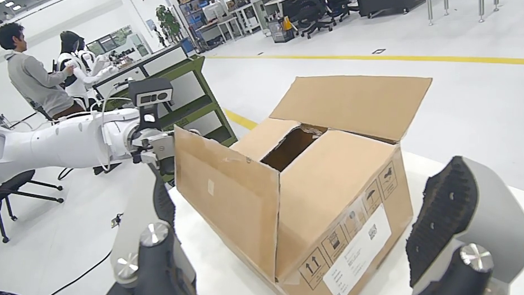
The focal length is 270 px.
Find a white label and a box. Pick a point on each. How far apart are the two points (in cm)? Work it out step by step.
White label: pixel (351, 265), depth ≈ 35.1 cm
Box: pixel (309, 199), depth ≈ 34.3 cm
Difference across the image ≈ 10.7 cm
Depth difference = 35.1 - 34.3 = 0.8 cm
Distance = √(difference across the image² + depth difference²) = √(10.7² + 0.8²) = 10.7 cm
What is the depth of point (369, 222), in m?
0.35
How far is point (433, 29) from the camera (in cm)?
293.2
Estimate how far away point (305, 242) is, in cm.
29.8
